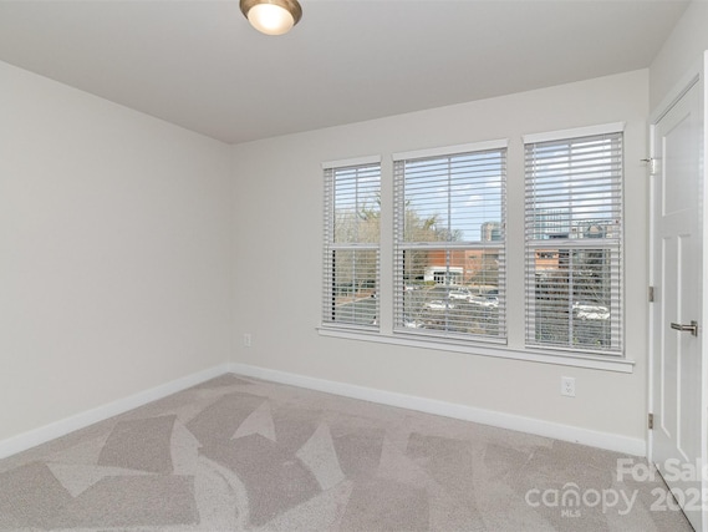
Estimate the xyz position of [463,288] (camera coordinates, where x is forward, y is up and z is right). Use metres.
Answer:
(3.13, -0.18, 0.89)

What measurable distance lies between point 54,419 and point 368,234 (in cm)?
281

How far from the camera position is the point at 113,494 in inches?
80.7

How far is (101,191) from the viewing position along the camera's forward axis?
2997mm

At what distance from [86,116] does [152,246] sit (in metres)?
1.12

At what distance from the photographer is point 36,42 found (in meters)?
2.21

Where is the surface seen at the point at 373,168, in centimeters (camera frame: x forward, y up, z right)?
(351, 89, 18)

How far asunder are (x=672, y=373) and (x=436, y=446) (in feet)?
4.72

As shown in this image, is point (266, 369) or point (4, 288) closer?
point (4, 288)

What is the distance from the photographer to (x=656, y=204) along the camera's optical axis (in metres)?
2.37

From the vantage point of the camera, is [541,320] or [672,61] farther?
[541,320]

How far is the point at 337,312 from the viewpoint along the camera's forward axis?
370cm

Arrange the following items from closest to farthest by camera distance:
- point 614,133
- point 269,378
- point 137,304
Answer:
point 614,133 → point 137,304 → point 269,378

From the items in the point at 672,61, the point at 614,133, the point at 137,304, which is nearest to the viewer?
the point at 672,61

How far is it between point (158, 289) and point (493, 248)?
294 centimetres

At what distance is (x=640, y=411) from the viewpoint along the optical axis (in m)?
2.54

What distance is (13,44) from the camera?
222 cm

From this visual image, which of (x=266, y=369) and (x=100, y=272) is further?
(x=266, y=369)

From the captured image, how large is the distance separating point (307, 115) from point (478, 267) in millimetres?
1942

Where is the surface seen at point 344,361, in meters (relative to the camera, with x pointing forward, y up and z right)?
(3.60, -0.91, -0.10)

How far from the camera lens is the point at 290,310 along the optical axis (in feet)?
12.8

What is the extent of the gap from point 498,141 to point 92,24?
2.69 m

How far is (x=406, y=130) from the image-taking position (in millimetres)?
3306
